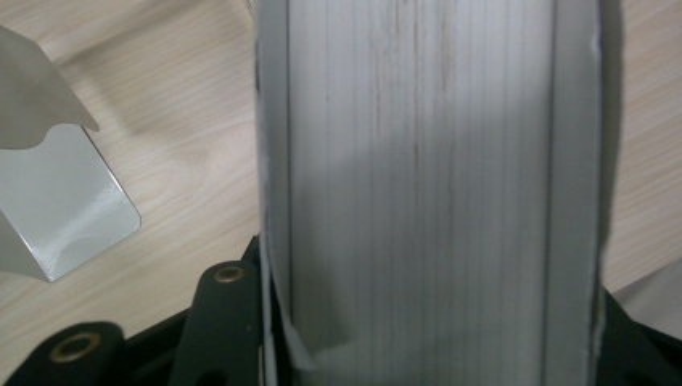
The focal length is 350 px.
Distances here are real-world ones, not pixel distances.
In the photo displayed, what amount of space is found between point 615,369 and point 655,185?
32.0 cm

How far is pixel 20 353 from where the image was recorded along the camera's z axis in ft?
0.882

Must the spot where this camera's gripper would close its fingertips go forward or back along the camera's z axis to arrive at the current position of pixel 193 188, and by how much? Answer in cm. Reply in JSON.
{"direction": "forward", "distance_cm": 15.5}

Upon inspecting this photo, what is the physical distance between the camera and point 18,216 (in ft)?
0.856

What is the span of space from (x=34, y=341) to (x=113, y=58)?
227 millimetres

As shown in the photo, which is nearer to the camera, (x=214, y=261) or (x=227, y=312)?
(x=227, y=312)

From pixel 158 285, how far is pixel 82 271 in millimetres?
58

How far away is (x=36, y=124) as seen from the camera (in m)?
0.184

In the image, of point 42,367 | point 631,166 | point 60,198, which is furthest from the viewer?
point 631,166

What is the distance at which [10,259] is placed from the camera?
26.1 cm

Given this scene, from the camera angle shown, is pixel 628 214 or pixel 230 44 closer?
pixel 230 44

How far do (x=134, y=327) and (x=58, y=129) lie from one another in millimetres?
161

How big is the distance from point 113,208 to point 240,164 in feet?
0.337

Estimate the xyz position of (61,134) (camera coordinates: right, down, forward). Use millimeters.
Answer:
(-209, -44, 259)

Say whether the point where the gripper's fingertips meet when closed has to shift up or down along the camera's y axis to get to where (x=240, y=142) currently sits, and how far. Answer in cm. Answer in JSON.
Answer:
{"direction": "up", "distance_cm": 4.7}

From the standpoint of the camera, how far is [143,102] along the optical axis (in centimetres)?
26.4

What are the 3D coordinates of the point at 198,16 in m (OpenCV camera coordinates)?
(-0.108, -0.133, 0.262)

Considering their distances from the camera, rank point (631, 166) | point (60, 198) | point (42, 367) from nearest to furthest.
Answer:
point (42, 367) → point (60, 198) → point (631, 166)

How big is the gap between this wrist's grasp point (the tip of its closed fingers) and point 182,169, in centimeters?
20.4

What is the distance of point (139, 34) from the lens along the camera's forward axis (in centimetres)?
26.1

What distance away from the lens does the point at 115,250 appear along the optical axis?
0.268 meters

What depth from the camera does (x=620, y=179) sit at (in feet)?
0.931

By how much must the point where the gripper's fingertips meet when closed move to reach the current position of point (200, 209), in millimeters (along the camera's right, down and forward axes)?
(-119, 5, 156)

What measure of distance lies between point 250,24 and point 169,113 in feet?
0.298

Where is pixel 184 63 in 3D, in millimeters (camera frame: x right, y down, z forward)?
(-119, -99, 263)

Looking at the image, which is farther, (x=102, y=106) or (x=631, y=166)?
(x=631, y=166)

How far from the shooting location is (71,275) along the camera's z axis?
26.7 centimetres
